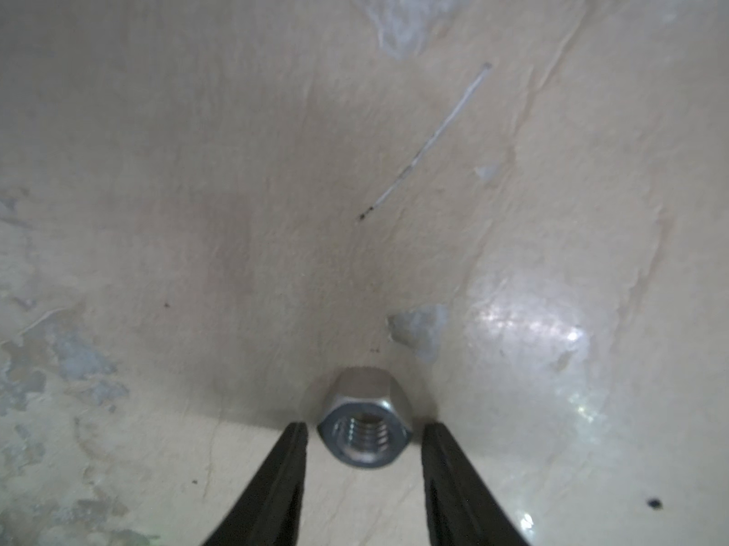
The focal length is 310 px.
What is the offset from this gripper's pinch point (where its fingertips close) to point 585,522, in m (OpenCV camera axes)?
(0.072, 0.030, 0.006)

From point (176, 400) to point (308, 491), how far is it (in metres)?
0.053

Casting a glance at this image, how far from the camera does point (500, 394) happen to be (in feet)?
0.285

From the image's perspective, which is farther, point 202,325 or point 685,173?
point 202,325

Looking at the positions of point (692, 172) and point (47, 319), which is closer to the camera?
point (692, 172)

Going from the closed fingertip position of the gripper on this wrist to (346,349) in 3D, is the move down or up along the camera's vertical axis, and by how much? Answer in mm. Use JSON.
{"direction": "up", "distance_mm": 28}

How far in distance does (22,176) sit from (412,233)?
0.326ft

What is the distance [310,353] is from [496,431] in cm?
6.0

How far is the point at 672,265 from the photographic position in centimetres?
7.0

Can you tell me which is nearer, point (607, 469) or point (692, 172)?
point (692, 172)

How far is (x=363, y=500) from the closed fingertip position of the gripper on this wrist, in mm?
28

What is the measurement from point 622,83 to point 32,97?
12.9 centimetres

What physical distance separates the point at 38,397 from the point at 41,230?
0.059 metres

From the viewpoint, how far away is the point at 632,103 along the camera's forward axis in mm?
60

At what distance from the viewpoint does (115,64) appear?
67 millimetres

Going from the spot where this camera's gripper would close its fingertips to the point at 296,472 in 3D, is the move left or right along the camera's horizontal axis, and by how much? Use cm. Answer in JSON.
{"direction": "left", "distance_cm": 2.0}

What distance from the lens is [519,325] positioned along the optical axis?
0.079 metres

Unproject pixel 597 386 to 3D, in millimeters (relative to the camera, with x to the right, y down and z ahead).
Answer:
(64, 29, 83)

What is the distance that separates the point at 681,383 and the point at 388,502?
0.093 m

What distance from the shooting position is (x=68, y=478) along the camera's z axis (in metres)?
0.120

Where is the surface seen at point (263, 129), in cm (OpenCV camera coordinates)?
(-2.3, -3.0, 6.9)

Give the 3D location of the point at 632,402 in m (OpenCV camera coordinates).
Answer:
(0.074, 0.034, 0.084)

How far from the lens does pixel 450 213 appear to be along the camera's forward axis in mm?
71

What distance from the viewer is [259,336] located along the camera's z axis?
0.088 metres

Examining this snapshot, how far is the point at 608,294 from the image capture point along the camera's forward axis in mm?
74
